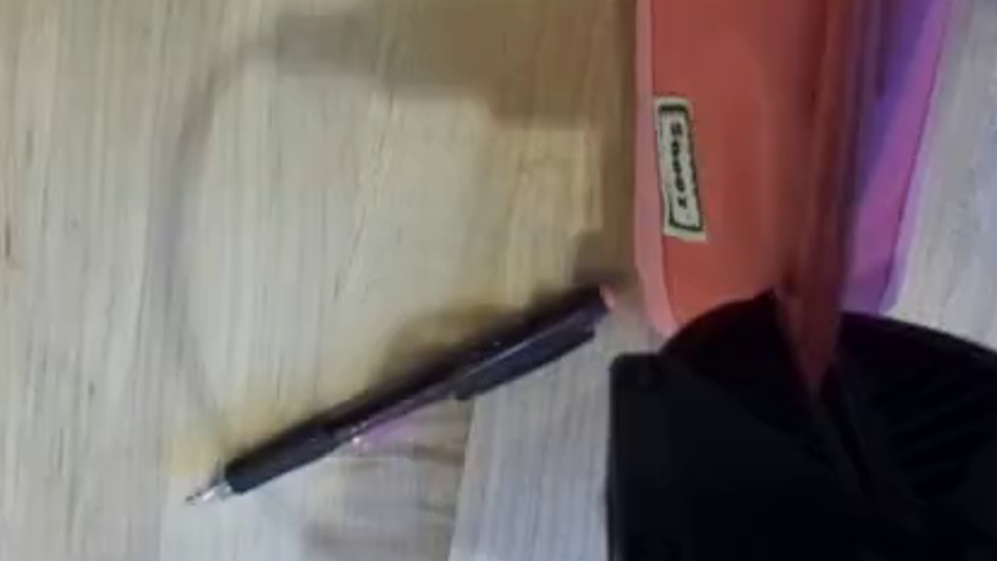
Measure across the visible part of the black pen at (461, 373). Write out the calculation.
True size ≈ 14.4 cm
Edge pixels: (200, 502), (606, 303)
Size in the image = √((606 - 200)² + (502 - 303)²) = 452 px
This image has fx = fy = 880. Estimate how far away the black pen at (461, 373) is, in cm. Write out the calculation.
Distance from the camera = focal length · true size / size in the image = 880 · 14.4 / 452 = 28.0 cm
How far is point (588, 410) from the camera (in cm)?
27.8
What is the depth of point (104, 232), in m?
0.266
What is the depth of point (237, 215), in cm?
26.6
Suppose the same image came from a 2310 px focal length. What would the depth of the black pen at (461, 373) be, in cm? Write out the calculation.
Distance from the camera = focal length · true size / size in the image = 2310 · 14.4 / 452 = 73.6 cm
